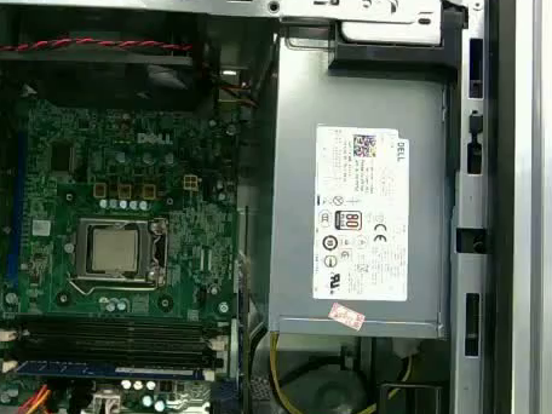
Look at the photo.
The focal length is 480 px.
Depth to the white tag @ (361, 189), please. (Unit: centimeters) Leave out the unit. 21.6
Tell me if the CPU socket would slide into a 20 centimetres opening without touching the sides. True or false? true
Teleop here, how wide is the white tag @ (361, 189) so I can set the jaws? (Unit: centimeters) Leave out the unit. 4.1
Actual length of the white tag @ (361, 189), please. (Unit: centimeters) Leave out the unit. 7.7
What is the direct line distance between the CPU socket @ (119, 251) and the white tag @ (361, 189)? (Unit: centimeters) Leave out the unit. 19.3
